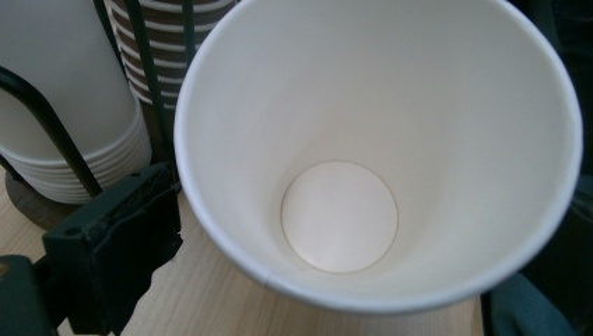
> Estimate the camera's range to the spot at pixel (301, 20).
9.2 cm
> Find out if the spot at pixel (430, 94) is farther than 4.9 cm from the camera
yes
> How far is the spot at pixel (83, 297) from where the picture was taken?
6.1 cm
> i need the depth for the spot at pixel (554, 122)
6.7 cm
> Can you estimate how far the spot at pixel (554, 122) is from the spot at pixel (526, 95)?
1.0 cm
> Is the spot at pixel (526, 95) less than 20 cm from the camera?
yes
